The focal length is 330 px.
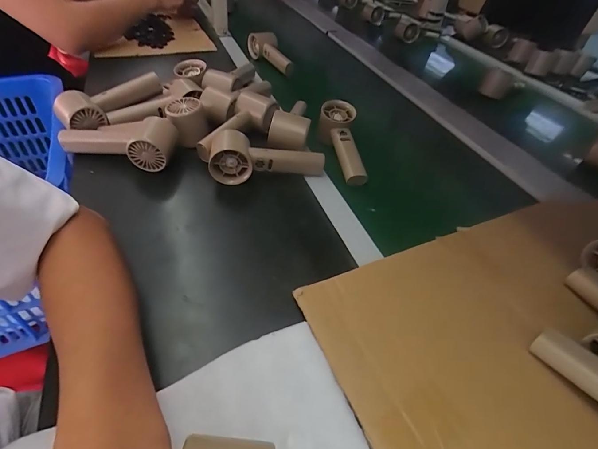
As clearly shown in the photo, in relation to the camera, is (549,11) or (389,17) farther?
(389,17)

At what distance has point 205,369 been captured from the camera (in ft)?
0.907

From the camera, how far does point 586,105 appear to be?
799 millimetres

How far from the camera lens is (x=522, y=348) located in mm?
309

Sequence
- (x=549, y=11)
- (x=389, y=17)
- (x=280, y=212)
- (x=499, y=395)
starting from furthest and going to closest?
1. (x=389, y=17)
2. (x=549, y=11)
3. (x=280, y=212)
4. (x=499, y=395)

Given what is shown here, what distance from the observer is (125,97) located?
521 millimetres

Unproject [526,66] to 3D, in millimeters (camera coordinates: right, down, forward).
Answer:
(662, -460, 971)

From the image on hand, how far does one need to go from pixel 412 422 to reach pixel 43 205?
1.087 feet

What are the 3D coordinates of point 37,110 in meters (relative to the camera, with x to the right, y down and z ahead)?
(-0.524, -0.228, 0.668)

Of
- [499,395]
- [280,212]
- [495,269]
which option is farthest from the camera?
[280,212]

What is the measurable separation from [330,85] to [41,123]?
67.4 centimetres

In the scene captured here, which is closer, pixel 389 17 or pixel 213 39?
pixel 213 39

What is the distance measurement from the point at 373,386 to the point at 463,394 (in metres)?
0.075

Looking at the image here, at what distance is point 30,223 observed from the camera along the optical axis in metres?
0.238

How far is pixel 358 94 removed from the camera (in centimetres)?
84.9

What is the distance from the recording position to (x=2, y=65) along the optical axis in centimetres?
69.3

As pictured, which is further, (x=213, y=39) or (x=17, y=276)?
(x=213, y=39)

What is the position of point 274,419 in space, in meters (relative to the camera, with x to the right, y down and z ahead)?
(-0.019, 0.151, 0.259)

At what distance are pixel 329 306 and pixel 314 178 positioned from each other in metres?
0.216

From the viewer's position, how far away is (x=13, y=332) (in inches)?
21.66

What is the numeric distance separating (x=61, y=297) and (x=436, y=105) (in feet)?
2.791

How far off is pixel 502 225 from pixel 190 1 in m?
0.993

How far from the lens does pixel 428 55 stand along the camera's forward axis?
1.257 meters
